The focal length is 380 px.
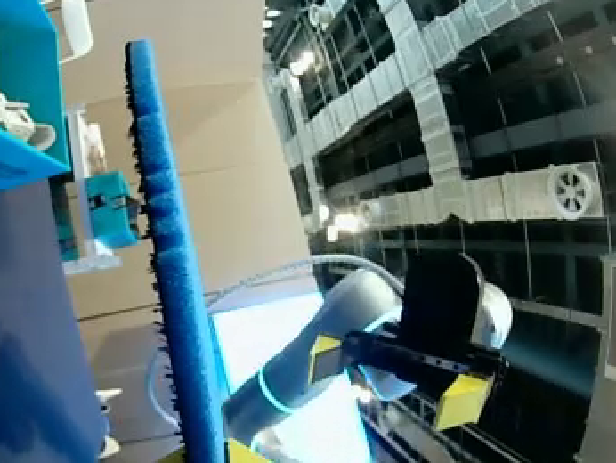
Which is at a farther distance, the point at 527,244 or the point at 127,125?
the point at 527,244

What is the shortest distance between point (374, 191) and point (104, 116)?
4380mm

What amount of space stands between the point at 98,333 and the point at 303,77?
6119mm

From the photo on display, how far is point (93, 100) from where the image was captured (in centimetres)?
231.0

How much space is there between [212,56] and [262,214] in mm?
1200

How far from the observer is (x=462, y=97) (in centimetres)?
433.5

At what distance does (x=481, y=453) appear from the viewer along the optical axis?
14.062 ft

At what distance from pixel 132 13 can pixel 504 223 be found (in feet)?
14.023

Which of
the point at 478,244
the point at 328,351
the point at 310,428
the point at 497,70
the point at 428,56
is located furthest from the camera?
the point at 478,244

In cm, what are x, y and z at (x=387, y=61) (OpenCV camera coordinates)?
(121.3, -240.0, 488.7)

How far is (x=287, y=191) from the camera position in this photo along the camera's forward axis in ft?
8.380

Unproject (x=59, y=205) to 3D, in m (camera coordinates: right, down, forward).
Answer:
(-1.132, -0.163, 1.480)

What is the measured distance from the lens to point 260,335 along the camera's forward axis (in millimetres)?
1987

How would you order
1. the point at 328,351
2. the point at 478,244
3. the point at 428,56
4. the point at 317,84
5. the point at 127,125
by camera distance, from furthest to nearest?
the point at 317,84 > the point at 478,244 > the point at 428,56 > the point at 127,125 > the point at 328,351

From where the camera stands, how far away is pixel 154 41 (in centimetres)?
214.0

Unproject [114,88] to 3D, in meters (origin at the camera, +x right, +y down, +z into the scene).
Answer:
(-1.289, -1.084, 2.302)

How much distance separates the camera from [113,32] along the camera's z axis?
1.947 metres

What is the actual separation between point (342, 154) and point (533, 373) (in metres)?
4.565

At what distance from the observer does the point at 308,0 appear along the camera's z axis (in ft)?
19.567

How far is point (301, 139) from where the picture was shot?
278.83 inches

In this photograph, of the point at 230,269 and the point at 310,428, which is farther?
the point at 230,269

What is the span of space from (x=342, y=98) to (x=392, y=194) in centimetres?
178.8

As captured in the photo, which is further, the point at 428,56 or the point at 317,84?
the point at 317,84
